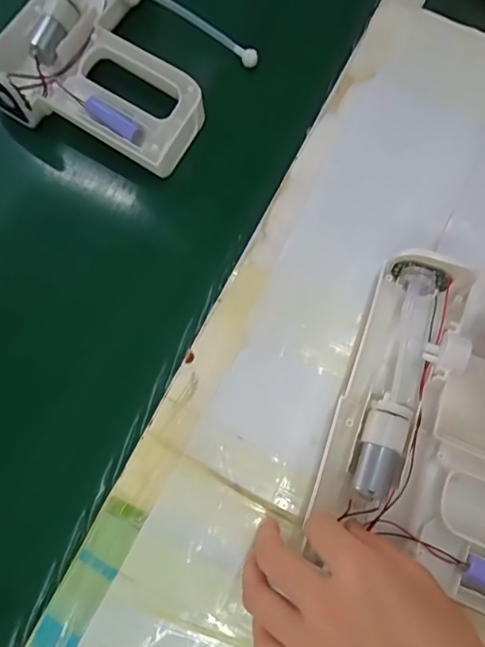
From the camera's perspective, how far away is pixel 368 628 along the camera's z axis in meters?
0.20

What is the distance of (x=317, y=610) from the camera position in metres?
0.21

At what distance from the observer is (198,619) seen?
282 millimetres

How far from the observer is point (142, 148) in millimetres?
404

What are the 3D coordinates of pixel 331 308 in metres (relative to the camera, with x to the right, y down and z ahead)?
(0.066, -0.010, 0.348)

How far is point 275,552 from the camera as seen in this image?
24.6 centimetres

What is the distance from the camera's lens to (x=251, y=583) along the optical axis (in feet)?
0.79

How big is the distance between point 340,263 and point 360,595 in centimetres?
23.7

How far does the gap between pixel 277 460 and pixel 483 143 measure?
335 mm

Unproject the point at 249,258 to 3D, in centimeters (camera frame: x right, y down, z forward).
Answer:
(0.7, -4.7, 36.7)

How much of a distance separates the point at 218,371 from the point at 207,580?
13.4 cm

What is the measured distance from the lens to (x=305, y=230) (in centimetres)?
37.7

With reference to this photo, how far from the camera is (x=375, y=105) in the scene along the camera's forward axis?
42.4 cm

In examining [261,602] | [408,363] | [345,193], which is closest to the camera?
[261,602]

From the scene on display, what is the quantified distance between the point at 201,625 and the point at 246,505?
0.07 meters

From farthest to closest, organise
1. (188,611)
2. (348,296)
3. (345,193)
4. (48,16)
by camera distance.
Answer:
(48,16), (345,193), (348,296), (188,611)

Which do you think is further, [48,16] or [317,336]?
[48,16]

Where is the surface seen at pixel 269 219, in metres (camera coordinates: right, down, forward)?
(0.023, -0.078, 0.377)

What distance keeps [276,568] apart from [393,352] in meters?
0.16

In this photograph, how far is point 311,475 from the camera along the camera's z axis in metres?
0.31

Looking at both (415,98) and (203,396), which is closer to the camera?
(203,396)

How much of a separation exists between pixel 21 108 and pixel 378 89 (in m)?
0.30

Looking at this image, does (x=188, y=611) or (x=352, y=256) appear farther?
(x=352, y=256)
